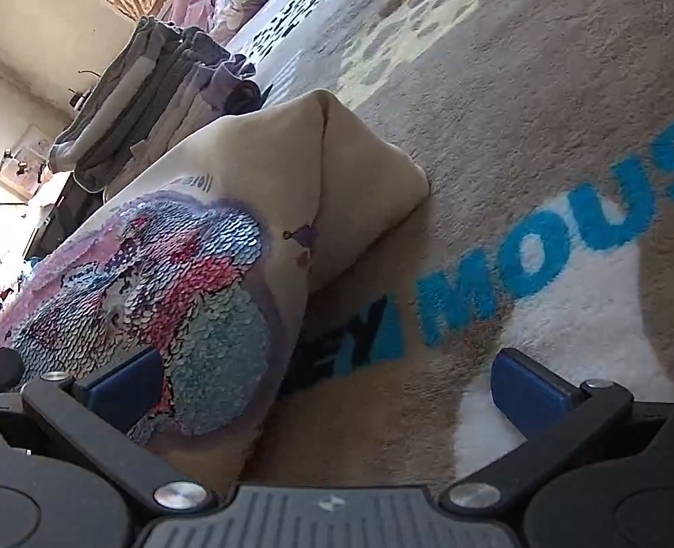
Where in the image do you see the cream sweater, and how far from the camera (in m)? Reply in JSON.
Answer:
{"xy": [349, 175], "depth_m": 0.206}

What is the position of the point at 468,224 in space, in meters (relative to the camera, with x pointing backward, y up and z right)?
(-0.185, 0.018, 0.050)

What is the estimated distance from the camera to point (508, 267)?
6.25 inches

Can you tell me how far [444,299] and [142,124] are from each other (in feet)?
1.69

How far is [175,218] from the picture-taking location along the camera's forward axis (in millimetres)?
219

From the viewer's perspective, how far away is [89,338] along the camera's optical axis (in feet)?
0.60

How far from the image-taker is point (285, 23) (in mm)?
774

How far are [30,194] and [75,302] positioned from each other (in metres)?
2.07

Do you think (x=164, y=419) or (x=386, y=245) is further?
(x=386, y=245)

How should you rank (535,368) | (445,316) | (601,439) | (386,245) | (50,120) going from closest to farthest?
(601,439) < (535,368) < (445,316) < (386,245) < (50,120)

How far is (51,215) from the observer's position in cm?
132.8

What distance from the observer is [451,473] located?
139 mm

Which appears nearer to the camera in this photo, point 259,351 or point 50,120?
point 259,351

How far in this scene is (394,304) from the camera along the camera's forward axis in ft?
0.65

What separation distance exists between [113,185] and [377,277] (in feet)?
1.58

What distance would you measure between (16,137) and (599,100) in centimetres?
245.9

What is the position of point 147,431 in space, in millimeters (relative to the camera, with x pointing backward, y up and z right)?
(-182, -64, -74)

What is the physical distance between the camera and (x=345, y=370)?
0.20 meters
